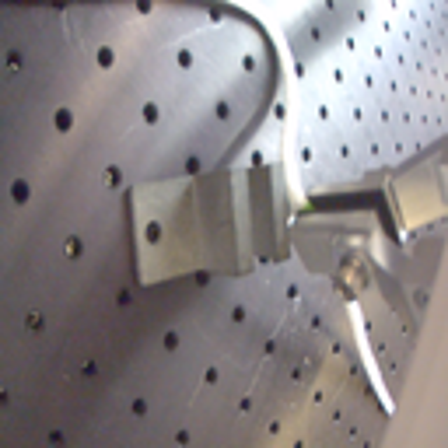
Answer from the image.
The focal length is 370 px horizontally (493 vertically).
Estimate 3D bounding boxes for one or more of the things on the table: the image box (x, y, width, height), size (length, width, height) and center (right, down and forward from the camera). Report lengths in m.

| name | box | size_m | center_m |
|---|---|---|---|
| metal bracket | [130, 164, 160, 123] | [0.053, 0.028, 0.029] | [-0.005, 0.000, 0.138] |

